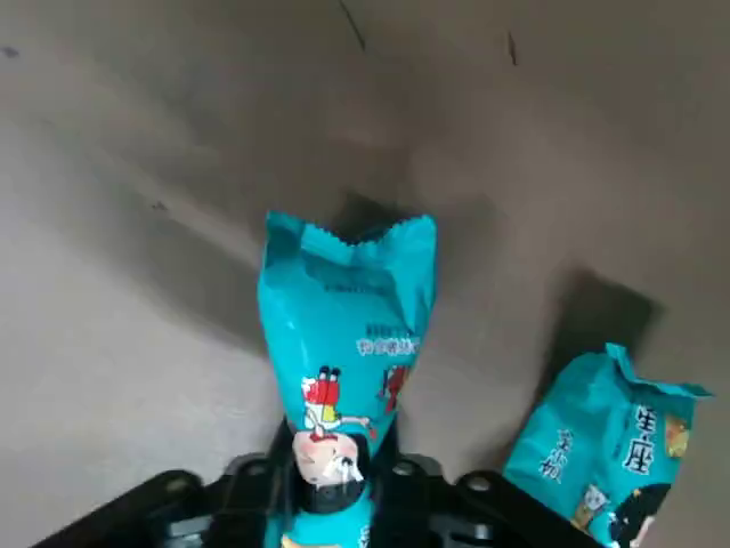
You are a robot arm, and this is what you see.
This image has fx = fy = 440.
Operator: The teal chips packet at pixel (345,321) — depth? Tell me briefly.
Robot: Approximately 10.8cm.
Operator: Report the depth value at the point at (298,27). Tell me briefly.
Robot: Estimated at 13.8cm.
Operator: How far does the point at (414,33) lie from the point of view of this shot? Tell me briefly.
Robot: It's about 14.6cm away.
